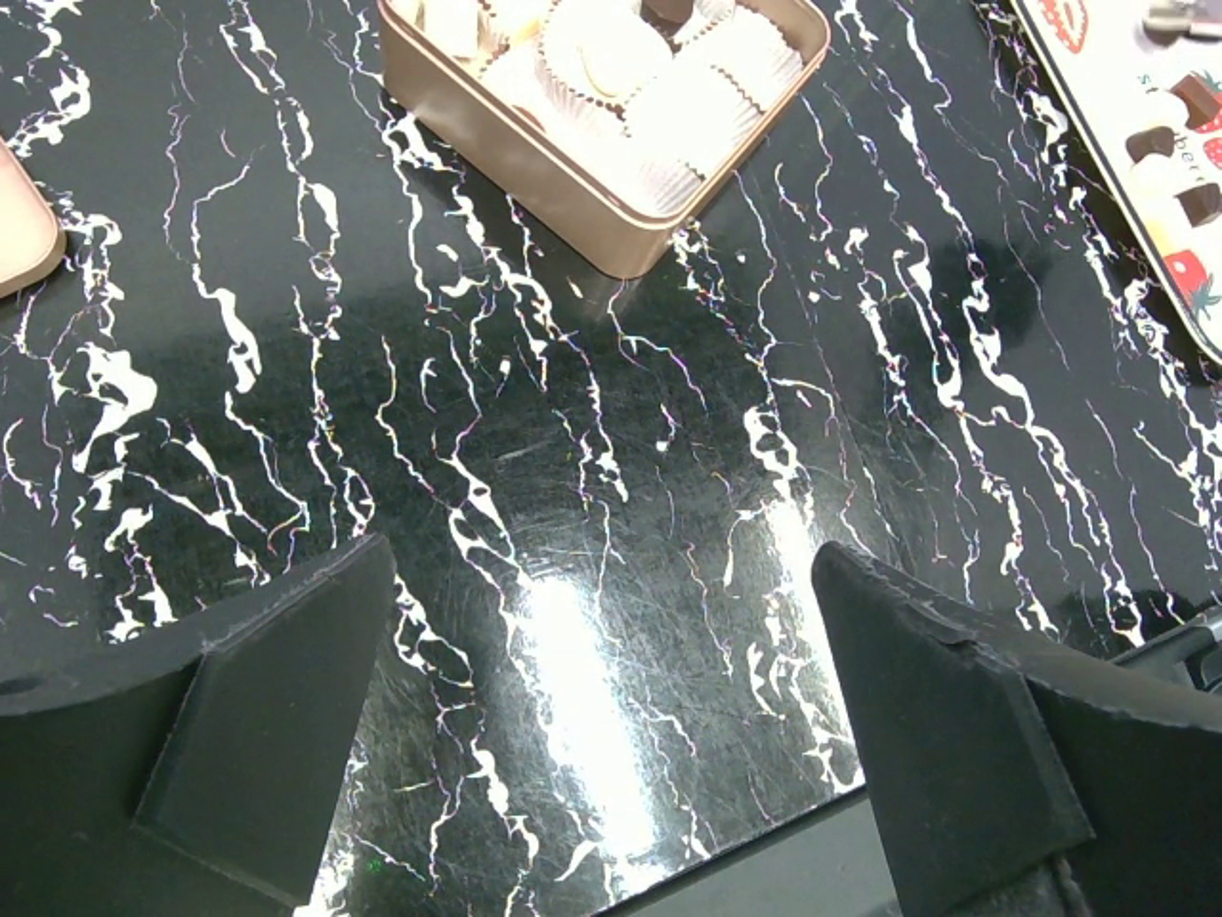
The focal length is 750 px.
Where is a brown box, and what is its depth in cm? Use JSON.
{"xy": [621, 239], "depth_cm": 37.1}
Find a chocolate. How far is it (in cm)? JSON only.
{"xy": [1156, 142], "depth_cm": 52.0}
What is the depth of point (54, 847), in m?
0.06
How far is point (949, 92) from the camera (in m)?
0.50
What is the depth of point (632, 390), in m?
0.39
